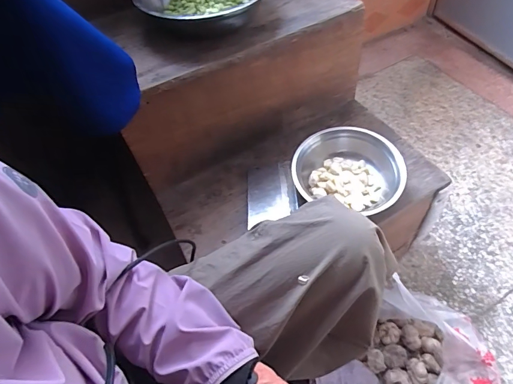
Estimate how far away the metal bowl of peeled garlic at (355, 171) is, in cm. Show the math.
Opposite edges: (290, 169), (407, 170)
True size: about 22.3 cm
Apparent size = sqrt((407 - 290)^2 + (170 - 169)^2) = 117 px
Focal length: about 360 px
Depth = focal length * true size / apparent size = 360 * 22.3 / 117 = 68.6 cm
